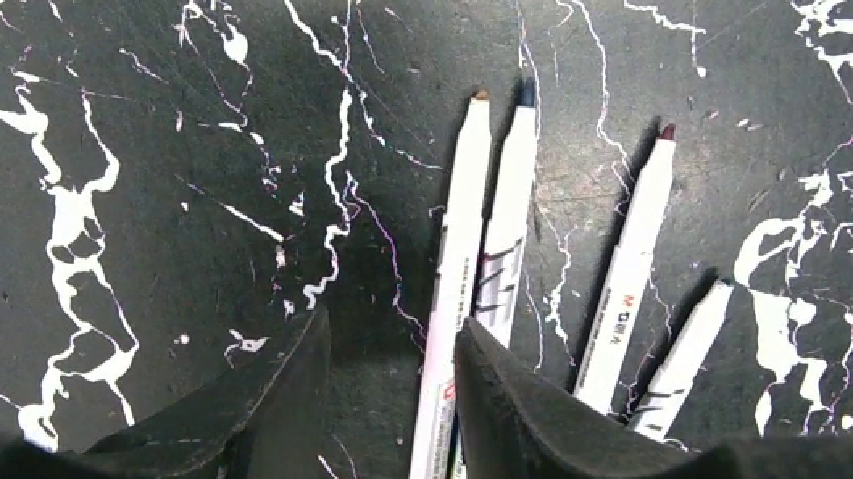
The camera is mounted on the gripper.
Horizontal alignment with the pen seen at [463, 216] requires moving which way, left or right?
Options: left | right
right
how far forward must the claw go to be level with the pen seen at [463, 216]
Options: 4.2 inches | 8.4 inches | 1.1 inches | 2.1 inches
1.1 inches
